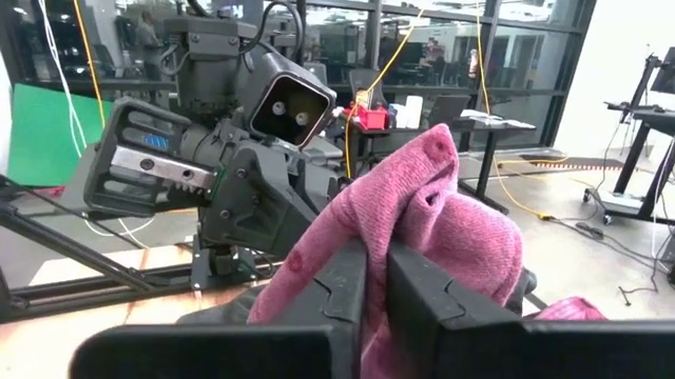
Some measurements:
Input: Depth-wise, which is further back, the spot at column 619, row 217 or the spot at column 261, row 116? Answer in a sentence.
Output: Of the spot at column 619, row 217 and the spot at column 261, row 116, the one farther from the camera is the spot at column 619, row 217.
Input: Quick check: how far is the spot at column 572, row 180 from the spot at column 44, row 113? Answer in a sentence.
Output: In the real scene, the spot at column 572, row 180 and the spot at column 44, row 113 are separated by 17.5 ft, point to point.
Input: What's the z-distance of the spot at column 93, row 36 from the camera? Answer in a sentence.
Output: The spot at column 93, row 36 is at a depth of 10.1 ft.
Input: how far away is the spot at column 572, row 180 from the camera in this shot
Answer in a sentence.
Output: Along the camera's viewing axis, the spot at column 572, row 180 is 13.1 ft out.
